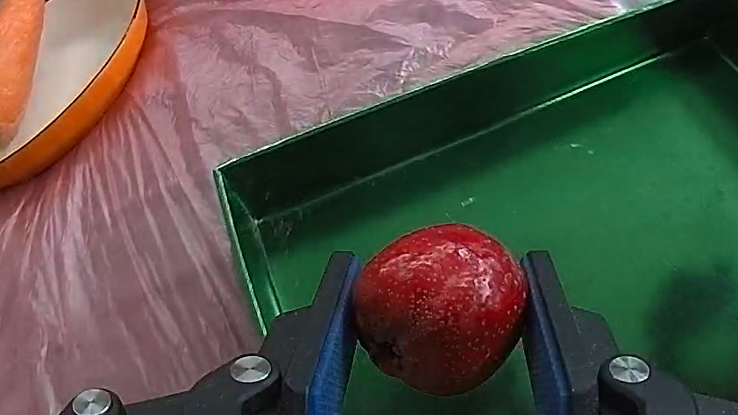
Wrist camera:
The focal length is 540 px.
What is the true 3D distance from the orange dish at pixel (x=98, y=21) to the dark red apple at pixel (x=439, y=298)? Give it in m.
~0.300 meters

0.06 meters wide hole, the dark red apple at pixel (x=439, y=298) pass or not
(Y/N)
Y

